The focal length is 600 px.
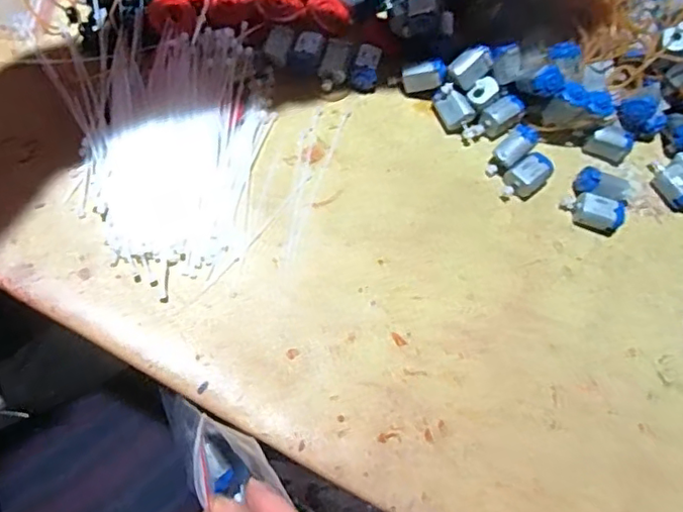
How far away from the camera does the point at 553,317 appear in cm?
37.4

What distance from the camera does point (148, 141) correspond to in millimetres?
339

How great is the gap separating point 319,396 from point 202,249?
103 millimetres

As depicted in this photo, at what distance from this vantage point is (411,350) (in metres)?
0.35

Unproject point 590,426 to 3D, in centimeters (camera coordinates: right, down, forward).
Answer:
(13.5, 9.3, 35.5)

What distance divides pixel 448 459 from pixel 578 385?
9.0 cm

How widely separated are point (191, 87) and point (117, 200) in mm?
83

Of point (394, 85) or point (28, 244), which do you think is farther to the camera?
point (394, 85)

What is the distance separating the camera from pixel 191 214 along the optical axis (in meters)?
0.34

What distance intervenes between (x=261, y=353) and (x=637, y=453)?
0.21 metres

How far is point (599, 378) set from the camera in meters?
0.37

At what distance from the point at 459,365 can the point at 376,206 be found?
0.341 feet

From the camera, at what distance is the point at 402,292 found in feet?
1.18

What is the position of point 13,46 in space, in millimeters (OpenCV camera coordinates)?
(-209, -133, 355)

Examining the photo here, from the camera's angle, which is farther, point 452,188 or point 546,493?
point 452,188

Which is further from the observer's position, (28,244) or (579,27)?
(579,27)

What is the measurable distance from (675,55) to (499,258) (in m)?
0.18

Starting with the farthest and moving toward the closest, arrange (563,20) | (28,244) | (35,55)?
1. (563,20)
2. (35,55)
3. (28,244)

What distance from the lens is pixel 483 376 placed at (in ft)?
1.16

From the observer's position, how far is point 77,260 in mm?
320

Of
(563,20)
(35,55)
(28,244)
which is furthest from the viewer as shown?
(563,20)

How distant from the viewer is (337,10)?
40.5 cm

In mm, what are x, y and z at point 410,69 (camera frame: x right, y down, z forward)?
(44, -122, 390)
